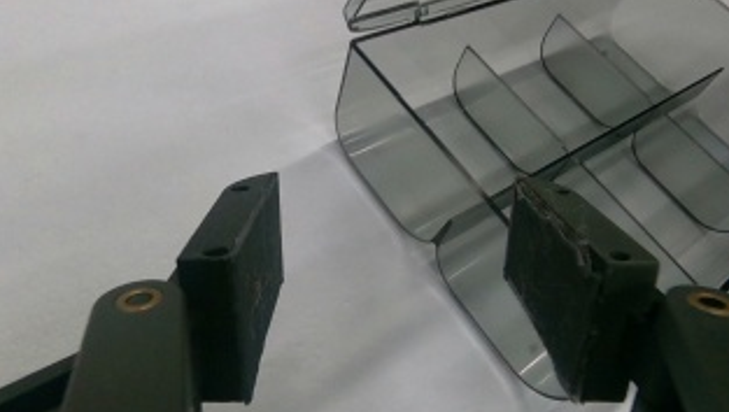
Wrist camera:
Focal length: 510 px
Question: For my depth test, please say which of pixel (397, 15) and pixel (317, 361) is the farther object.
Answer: pixel (397, 15)

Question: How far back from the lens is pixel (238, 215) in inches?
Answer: 3.4

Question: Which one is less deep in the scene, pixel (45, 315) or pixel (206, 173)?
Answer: pixel (45, 315)

